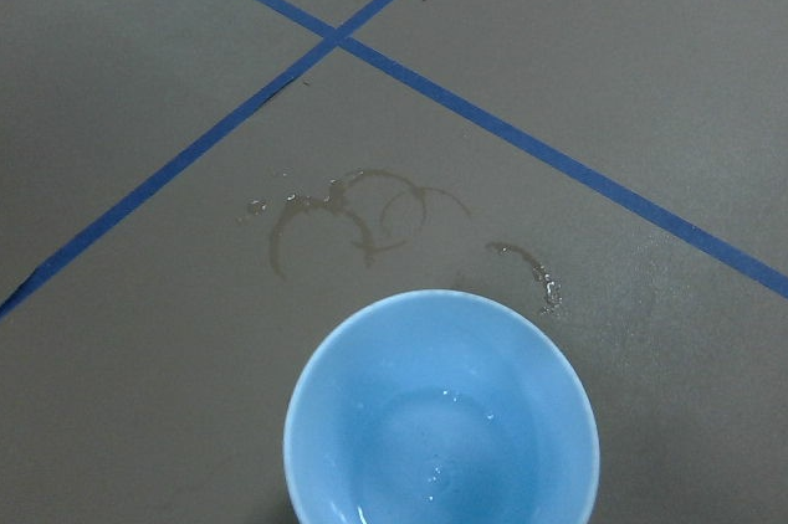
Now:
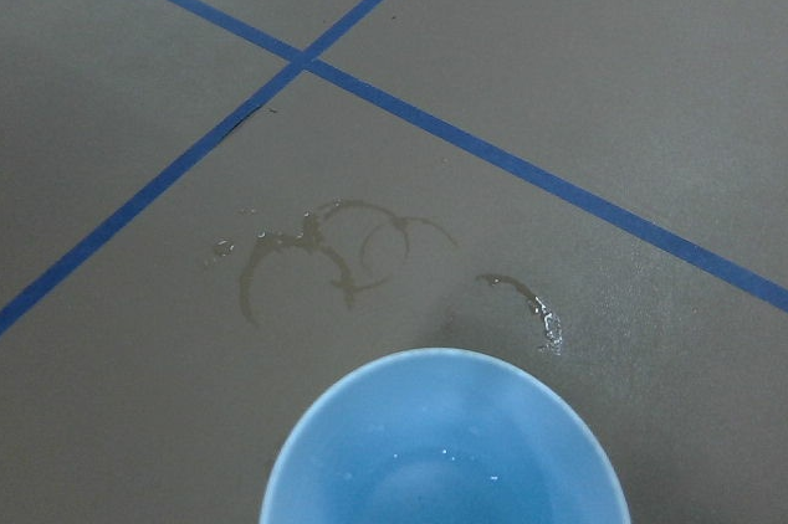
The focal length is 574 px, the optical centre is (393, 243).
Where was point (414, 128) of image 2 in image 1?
[437, 105]
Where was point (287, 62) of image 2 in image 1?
[322, 38]
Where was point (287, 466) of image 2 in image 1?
[310, 380]
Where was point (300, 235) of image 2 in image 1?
[326, 198]
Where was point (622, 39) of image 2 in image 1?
[641, 29]
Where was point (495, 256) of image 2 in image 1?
[505, 226]
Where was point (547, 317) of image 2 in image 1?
[550, 284]
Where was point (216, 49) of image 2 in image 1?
[256, 23]
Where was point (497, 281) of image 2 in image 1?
[506, 249]
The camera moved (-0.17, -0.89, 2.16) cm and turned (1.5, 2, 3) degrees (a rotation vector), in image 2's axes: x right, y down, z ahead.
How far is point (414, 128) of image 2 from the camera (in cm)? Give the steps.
Match in image 1: (437, 105)
Lens distortion: small
With the camera's turn undone = (437, 105) rotated by (-1.5, -2, -3) degrees = (410, 119)
Parallax in y = 119 − 128 = -9 px, too small to triangulate
Depth ≈ 28.8 cm
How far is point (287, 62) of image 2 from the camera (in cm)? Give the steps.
Match in image 1: (322, 38)
Lens distortion: small
With the camera's turn undone = (322, 38) rotated by (-1.5, -2, -3) degrees = (292, 58)
Parallax in x = 292 − 287 = 5 px, too small to triangulate
Depth ≈ 31.7 cm
